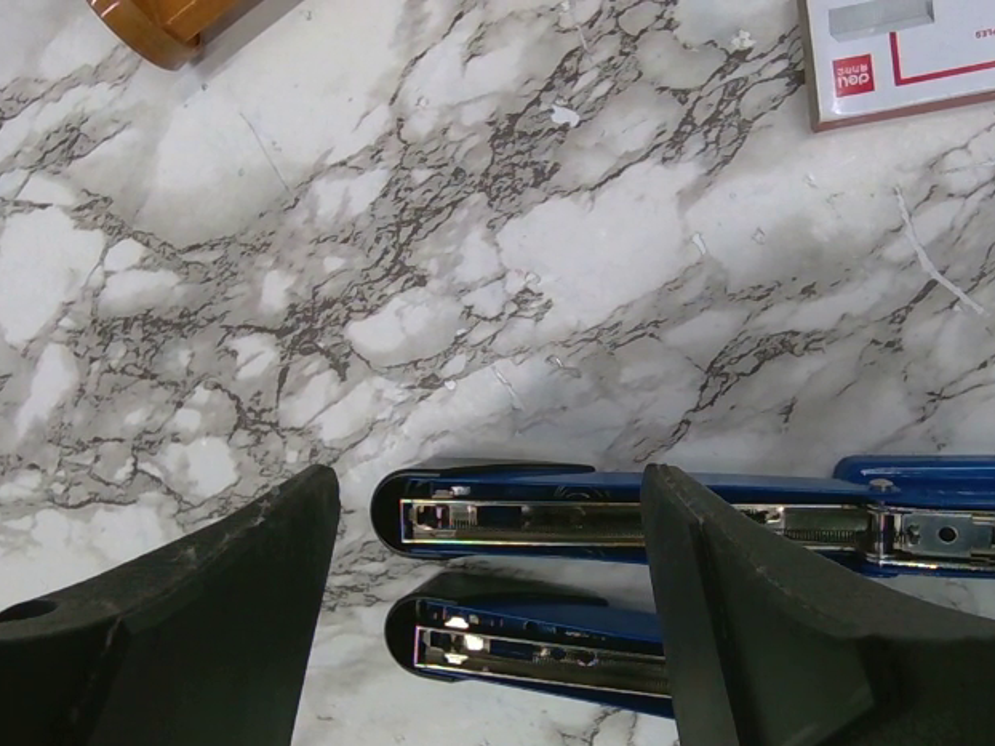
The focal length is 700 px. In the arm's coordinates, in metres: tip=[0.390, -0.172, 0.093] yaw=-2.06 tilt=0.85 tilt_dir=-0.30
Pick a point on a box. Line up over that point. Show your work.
Box: pixel (907, 56)
Spot straight below the gripper: (550, 440)
Gap right in the picture ≈ 0.100 m
Gap up in the picture ≈ 0.106 m
Picture right, in the arm's axes = (cos(yaw), sin(yaw)) = (cos(-2.06), sin(-2.06)) = (-0.470, -0.883)
Picture up, in the arm's axes = (-sin(yaw), cos(yaw)) = (0.883, -0.470)
Move = gap right · picture right + gap up · picture up = 0.100 · (-0.470, -0.883) + 0.106 · (0.883, -0.470) = (0.047, -0.138) m
Goal = tip + move = (0.390, -0.172) + (0.047, -0.138) = (0.437, -0.310) m
Distance to move = √(0.047² + (-0.138)²) = 0.146 m
Lined up before the move (within 0.02 m)? 0.146 ≥ 0.02, so no
